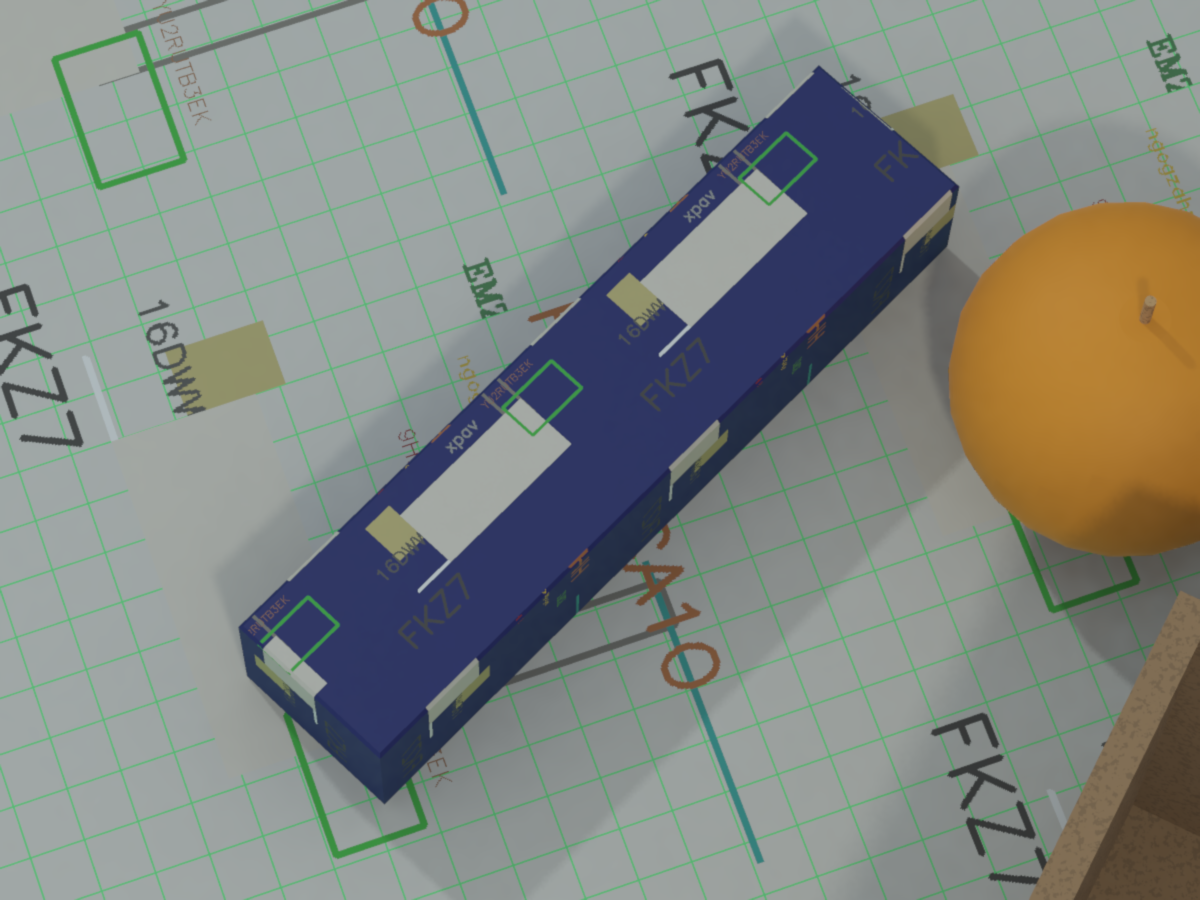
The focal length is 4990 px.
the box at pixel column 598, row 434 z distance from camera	1091 millimeters
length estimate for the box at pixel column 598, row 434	188 millimeters
